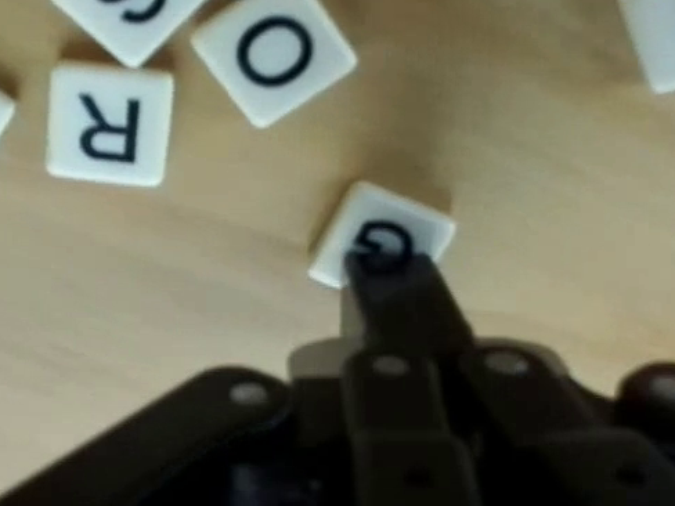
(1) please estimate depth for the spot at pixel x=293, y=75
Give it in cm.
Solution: 15.0
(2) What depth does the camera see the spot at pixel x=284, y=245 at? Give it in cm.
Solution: 17.1
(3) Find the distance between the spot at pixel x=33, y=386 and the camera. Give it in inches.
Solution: 7.1
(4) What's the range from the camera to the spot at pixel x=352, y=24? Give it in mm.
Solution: 152
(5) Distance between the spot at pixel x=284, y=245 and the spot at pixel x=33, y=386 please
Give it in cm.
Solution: 5.4
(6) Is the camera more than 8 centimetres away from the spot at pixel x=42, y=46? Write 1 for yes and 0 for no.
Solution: 1
